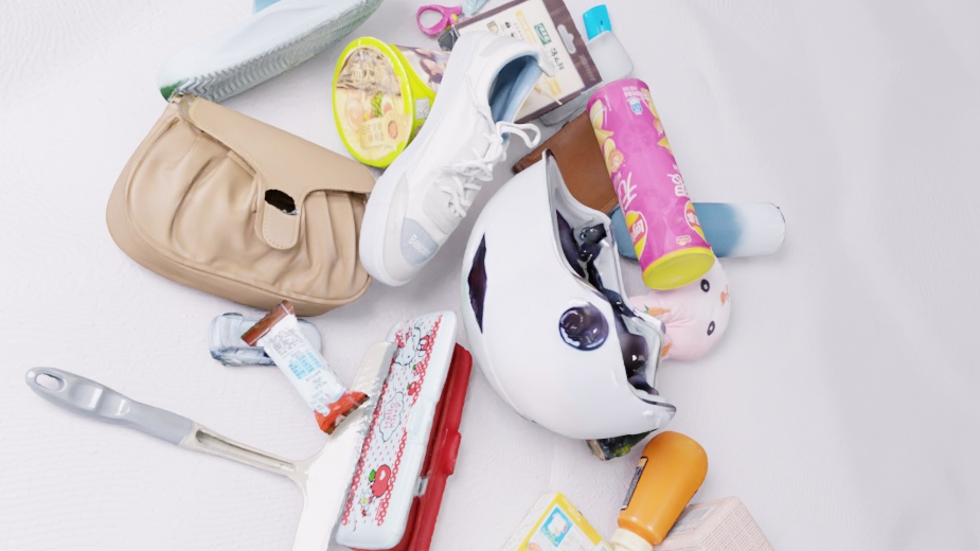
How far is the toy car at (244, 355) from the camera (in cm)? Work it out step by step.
Opposite edges: (208, 339), (321, 339)
Physical span across the line of sight ≈ 9.2 cm
Span in the image = 321 - 208 = 113 px
Focal length ≈ 970 px
Depth = focal length × physical span / span in the image = 970 × 9.2 / 113 = 79.0 cm
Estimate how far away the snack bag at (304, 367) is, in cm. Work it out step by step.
Opposite edges: (261, 318), (346, 416)
Physical span across the line of sight ≈ 10.0 cm
Span in the image = √((346 - 261)² + (416 - 318)²) = 130 px
Depth = focal length × physical span / span in the image = 970 × 10.0 / 130 = 74.6 cm
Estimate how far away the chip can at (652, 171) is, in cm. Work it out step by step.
Opposite edges: (607, 82), (687, 285)
Physical span across the line of sight ≈ 21.7 cm
Span in the image = √((687 - 607)² + (285 - 82)²) = 218 px
Depth = focal length × physical span / span in the image = 970 × 21.7 / 218 = 96.6 cm
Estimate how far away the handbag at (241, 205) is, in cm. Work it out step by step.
Opposite edges: (116, 179), (370, 282)
Physical span across the line of sight ≈ 21.7 cm
Span in the image = √((370 - 116)² + (282 - 179)²) = 274 px
Depth = focal length × physical span / span in the image = 970 × 21.7 / 274 = 76.8 cm
